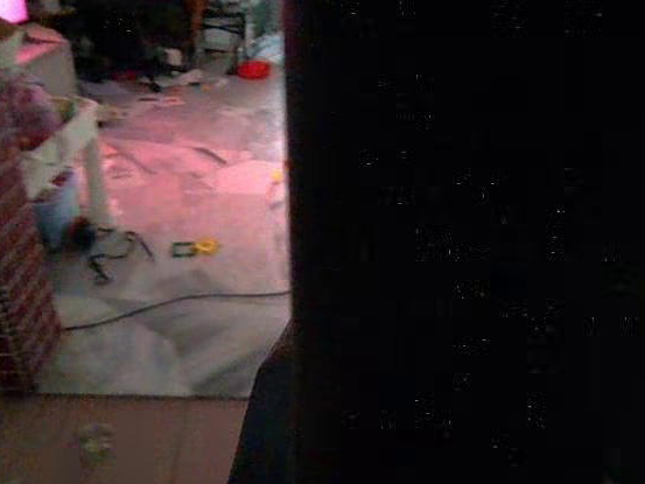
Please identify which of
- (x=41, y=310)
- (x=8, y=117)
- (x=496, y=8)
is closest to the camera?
(x=496, y=8)

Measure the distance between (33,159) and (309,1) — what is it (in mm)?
1130

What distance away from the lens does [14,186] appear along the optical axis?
0.864m

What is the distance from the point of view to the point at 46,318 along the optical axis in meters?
1.031

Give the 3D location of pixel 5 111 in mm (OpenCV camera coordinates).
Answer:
(-533, -220, 816)

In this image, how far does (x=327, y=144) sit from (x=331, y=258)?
1.2cm

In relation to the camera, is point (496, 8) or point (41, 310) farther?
point (41, 310)

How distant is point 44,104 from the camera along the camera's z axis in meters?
1.047

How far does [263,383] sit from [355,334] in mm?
27

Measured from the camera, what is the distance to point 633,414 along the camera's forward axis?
0.183 ft

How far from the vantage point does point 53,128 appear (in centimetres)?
107.1

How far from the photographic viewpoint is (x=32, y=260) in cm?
95.4

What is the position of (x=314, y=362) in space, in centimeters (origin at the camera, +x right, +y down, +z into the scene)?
(-0.1, 1.4, 5.5)

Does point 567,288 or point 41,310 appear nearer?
point 567,288

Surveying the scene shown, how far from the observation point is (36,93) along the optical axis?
102.9 centimetres

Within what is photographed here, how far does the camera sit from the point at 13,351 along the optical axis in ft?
3.038

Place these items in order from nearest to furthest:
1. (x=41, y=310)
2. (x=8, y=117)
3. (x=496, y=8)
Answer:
(x=496, y=8), (x=8, y=117), (x=41, y=310)

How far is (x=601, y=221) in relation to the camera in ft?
0.154

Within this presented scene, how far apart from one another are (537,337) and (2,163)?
969mm

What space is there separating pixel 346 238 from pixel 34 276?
3.553 ft

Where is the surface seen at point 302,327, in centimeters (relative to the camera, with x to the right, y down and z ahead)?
(-0.2, 1.0, 5.4)

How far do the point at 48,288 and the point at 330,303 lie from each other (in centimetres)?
114.4

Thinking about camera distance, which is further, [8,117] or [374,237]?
[8,117]
